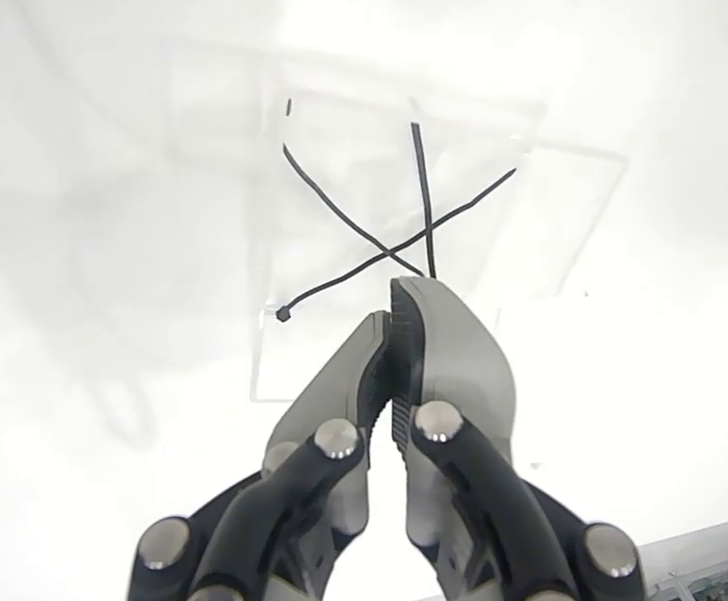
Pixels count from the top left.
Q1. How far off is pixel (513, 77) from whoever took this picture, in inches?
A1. ~5.6 inches.

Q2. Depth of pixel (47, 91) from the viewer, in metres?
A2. ~0.118 metres.

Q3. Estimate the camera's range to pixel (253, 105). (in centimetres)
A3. ~13.2 centimetres.

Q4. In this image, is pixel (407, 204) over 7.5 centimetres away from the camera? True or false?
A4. True.

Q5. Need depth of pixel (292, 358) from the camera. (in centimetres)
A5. ~19.5 centimetres.

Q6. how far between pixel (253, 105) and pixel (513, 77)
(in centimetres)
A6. ~8.1 centimetres.

